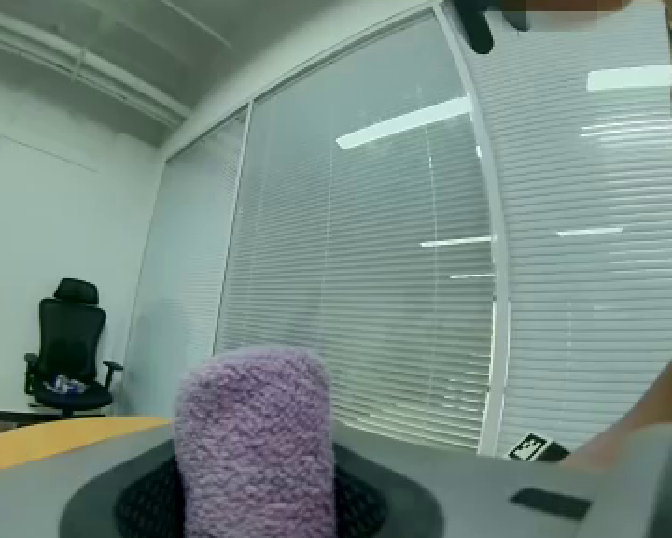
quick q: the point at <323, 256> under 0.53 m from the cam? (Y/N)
N

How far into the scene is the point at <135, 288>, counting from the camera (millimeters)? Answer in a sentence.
From the viewpoint of this photo, the point at <135, 288> is 1874 mm away.

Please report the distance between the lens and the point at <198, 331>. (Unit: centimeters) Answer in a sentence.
From the lens, the point at <198, 331> is about 130.1 cm away.

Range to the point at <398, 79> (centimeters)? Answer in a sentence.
From where the picture was taken, the point at <398, 79> is about 108.3 cm away.

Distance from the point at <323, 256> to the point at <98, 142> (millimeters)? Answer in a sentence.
A straight line from the point at <98, 142> to the point at <323, 256> would be 2402 mm long.

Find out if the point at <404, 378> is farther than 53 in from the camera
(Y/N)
N

